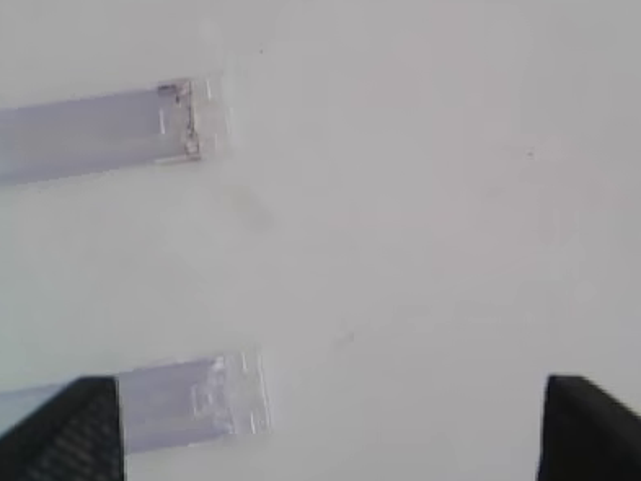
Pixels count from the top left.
(1) what is distance between pixel (493, 82) and pixel (248, 452)
a. 281 mm
b. 198 mm
Solution: b
(2) Find the depth of pixel (64, 232).
a. 203 mm
b. 356 mm
Solution: b
(3) Depth to pixel (493, 82), please.
a. 367 mm
b. 224 mm
Solution: a
(4) What's the range from the camera to pixel (359, 361)?
a. 145 mm
b. 95 mm
c. 341 mm
d. 223 mm
Solution: c
(5) So how far away from us is pixel (248, 452) in this picture?
a. 612 mm
b. 1122 mm
c. 334 mm
d. 182 mm
Solution: c
